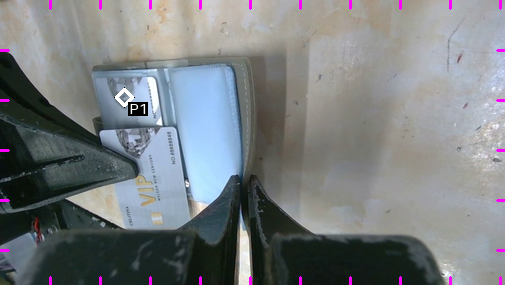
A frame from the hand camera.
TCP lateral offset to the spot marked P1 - Left: 86 mm
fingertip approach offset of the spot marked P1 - 61 mm
